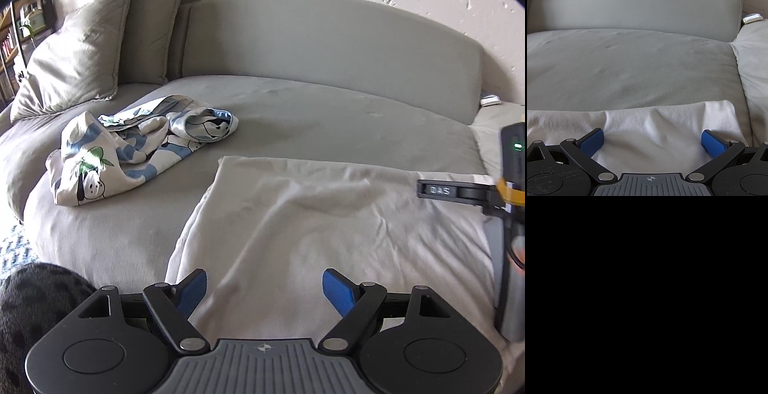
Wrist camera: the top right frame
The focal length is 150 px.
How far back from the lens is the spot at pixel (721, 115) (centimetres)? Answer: 14.1
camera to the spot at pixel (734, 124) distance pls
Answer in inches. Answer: 5.2
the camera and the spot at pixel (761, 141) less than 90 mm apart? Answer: nope
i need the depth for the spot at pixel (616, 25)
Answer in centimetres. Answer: 40.8
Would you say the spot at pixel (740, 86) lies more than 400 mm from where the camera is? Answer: nope
